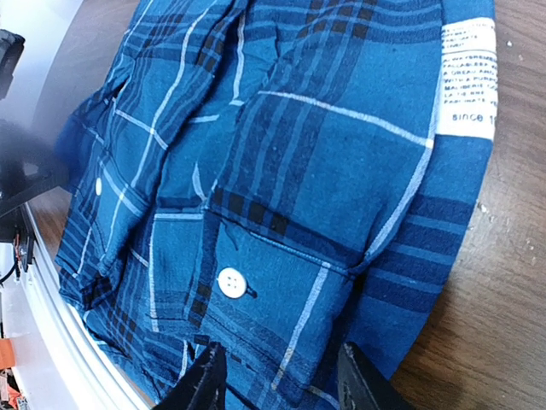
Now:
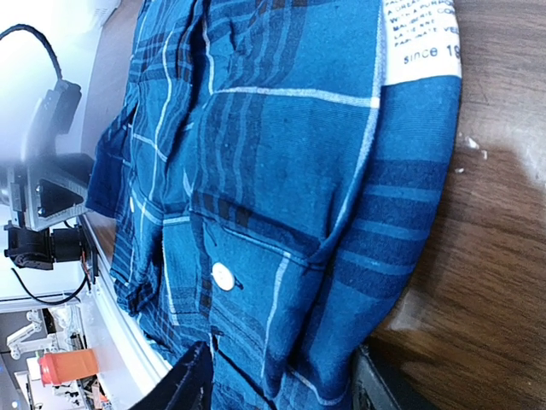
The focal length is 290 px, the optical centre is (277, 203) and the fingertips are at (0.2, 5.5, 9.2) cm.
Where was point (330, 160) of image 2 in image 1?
[381, 183]
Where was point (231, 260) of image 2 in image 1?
[254, 267]
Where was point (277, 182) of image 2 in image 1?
[325, 194]
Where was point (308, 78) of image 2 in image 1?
[367, 105]
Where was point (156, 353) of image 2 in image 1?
[106, 355]
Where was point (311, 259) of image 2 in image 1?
[353, 270]
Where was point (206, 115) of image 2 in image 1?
[254, 113]
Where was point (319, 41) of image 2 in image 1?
[374, 75]
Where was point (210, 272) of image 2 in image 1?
[213, 277]
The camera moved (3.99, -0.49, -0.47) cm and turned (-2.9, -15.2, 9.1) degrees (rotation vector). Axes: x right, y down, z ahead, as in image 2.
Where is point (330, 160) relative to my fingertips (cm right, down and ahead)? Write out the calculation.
Same point in image 1: (381, 183)
Lens distortion: small
Without the rotation = (381, 183) rotated by (2.9, 15.2, -9.1) degrees = (474, 139)
Parallax in x = 474 − 330 = 144 px
Pixels from centre = 474 − 277 = 197 px
Depth = (focal length × move right − pixels from centre × move ahead) / parallax = (290 × 3.99 − 197 × (-0.47)) / 144 = (1157.1 − (-92.59)) / 144 = 1249.69 / 144 = 8.7 cm
Right of the camera = (x − centre x) × depth / focal length = (330 − 277) × 8.7 / 290 = 1.6 cm
Down from the camera = (y − centre y) × depth / focal length = (160 − 203) × 8.7 / 290 = -1.3 cm
Offset = (right, down, depth) − fingertips = (1.6, -1.3, 8.7) − (0.2, 5.5, 9.2) = (1.4, -6.8, -0.5) cm
Between the fingers? no
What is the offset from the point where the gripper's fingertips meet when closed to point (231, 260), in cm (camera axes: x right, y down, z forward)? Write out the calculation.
Same point in image 1: (254, 267)
Lens distortion: small
Without the rotation = (254, 267) rotated by (2.9, 15.2, -9.1) degrees = (341, 249)
Parallax in x = 341 − 231 = 110 px
Pixels from centre = 341 − 277 = 64 px
Depth = (focal length × move right − pixels from centre × move ahead) / parallax = (290 × 3.99 − 64 × (-0.47)) / 110 = (1157.1 − (-30.08)) / 110 = 1187.18 / 110 = 10.8 cm
Right of the camera = (x − centre x) × depth / focal length = (231 − 277) × 10.8 / 290 = -1.7 cm
Down from the camera = (y − centre y) × depth / focal length = (260 − 203) × 10.8 / 290 = 2.1 cm
Offset = (right, down, depth) − fingertips = (-1.7, 2.1, 10.8) − (0.2, 5.5, 9.2) = (-1.9, -3.4, 1.6) cm
Between the fingers? no
